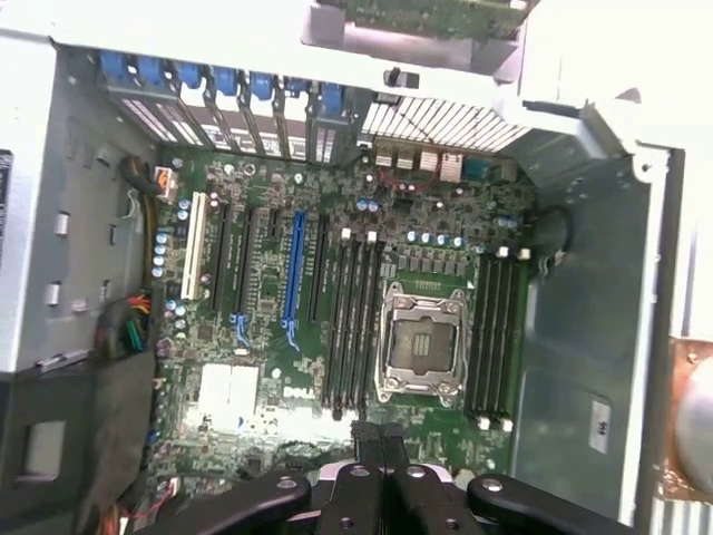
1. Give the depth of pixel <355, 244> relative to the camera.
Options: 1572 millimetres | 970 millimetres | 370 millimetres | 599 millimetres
370 millimetres
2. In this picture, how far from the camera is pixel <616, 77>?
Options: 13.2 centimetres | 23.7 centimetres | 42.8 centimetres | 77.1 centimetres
42.8 centimetres
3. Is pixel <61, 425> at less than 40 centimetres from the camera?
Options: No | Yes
Yes
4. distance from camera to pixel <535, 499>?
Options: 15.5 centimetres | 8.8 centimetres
8.8 centimetres
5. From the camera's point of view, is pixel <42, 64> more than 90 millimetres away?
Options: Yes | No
Yes
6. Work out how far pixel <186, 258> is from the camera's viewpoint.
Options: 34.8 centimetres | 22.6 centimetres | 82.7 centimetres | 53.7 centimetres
34.8 centimetres
